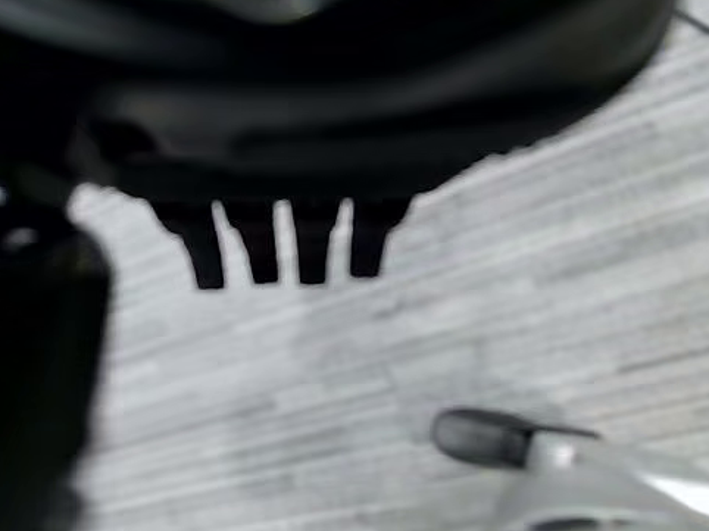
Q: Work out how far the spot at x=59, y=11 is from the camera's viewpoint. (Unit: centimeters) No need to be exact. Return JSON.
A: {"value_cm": 4}
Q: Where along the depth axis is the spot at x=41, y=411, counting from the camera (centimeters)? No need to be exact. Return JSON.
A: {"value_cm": 10}
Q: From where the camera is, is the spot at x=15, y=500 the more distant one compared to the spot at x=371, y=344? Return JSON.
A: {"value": false}
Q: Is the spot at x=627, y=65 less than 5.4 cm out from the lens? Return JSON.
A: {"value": false}
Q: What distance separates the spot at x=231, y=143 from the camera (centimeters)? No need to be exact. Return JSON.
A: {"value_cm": 6}
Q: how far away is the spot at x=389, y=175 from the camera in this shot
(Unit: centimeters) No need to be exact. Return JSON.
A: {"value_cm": 7}
